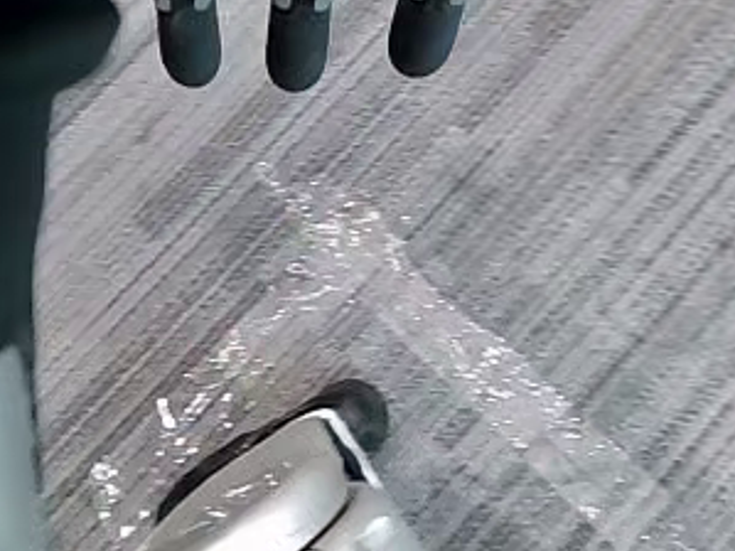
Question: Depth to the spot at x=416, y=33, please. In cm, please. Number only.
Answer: 17.3

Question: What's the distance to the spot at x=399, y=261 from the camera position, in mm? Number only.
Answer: 639

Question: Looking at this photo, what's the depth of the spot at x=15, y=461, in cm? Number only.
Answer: 8.0

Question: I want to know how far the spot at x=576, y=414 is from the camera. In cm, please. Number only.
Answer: 62.7

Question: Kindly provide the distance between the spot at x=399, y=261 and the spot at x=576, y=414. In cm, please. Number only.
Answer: 18.3

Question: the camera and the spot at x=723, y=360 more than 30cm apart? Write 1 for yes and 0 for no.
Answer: 1

